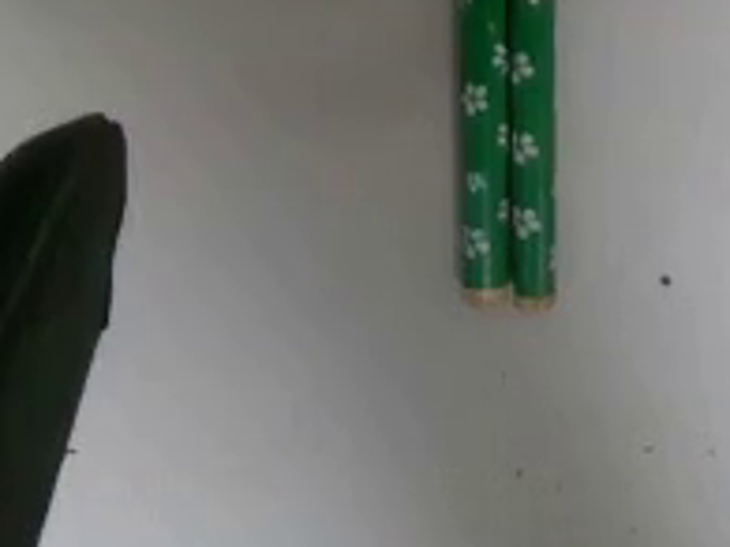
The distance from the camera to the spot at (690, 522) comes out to twenty-two centimetres.
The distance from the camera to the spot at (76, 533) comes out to twenty-two centimetres.
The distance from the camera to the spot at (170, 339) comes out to twenty centimetres.
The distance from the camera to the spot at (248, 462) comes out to twenty-one centimetres.
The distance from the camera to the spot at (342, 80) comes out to nineteen centimetres.
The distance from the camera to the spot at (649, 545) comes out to twenty-two centimetres.
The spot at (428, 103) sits nineteen centimetres from the camera.
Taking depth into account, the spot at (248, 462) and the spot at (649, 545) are seven centimetres apart.
